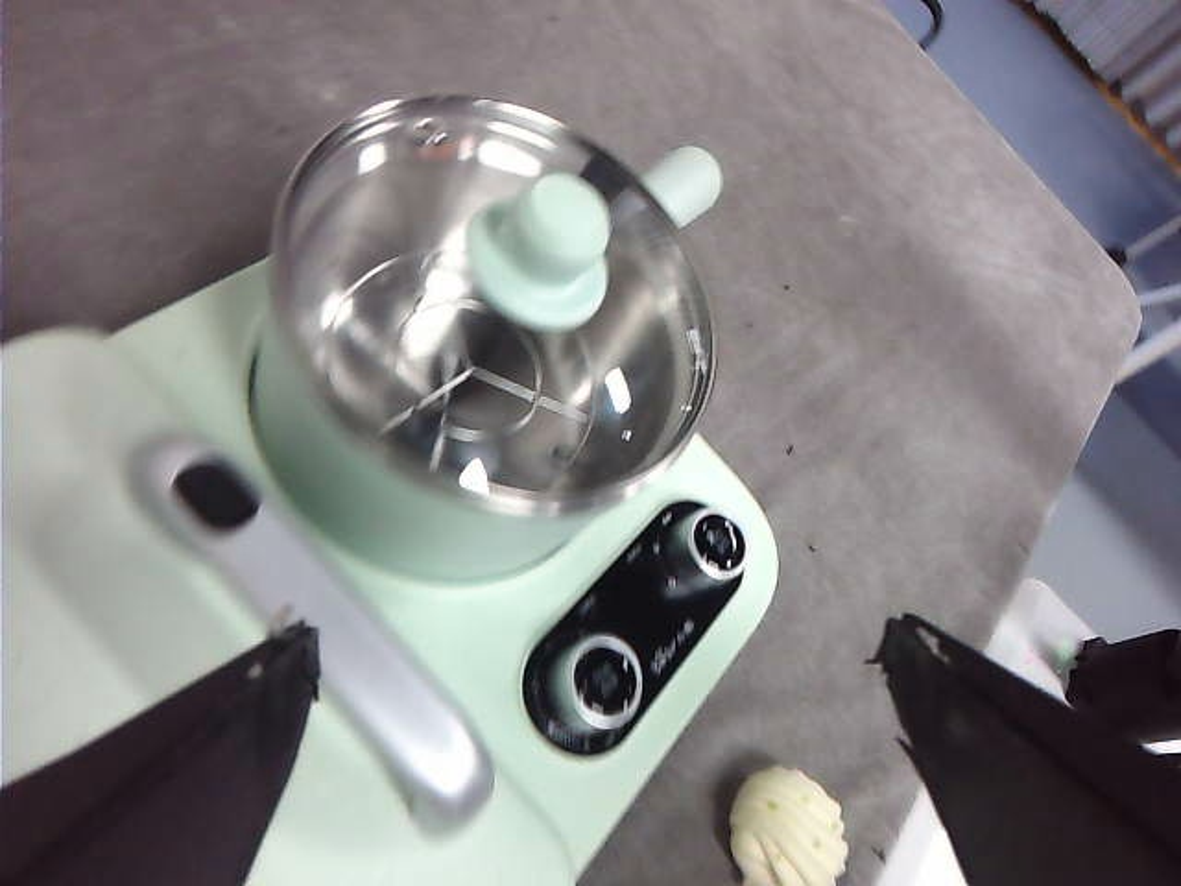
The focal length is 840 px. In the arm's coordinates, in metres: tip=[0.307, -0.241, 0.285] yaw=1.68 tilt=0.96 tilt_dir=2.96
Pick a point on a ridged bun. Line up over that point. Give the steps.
Ridged bun: at (790, 826)
Going straight down, the gripper lands at: (420, 793)
Gap right in the picture ≈ 0.186 m
Gap up in the picture ≈ 0.011 m (measured in the arm's xy plane; from this camera angle, the point appears below the landing spot)
Picture right, in the arm's axes = (cos(yaw), sin(yaw)) = (cos(1.68), sin(1.68)) = (-0.109, 0.994)
Picture up, in the arm's axes = (-sin(yaw), cos(yaw)) = (-0.994, -0.109)
Move = gap right × picture right + gap up × picture up = 0.186 × (-0.109, 0.994) + 0.011 × (-0.994, -0.109) = (-0.031, 0.184) m
New position = tip + move = (0.307, -0.241) + (-0.031, 0.184) = (0.276, -0.057) m
Distance to move = √((-0.031)² + 0.184²) = 0.187 m
Already lined up (within 0.02 m)? 0.187 ≥ 0.02, so no
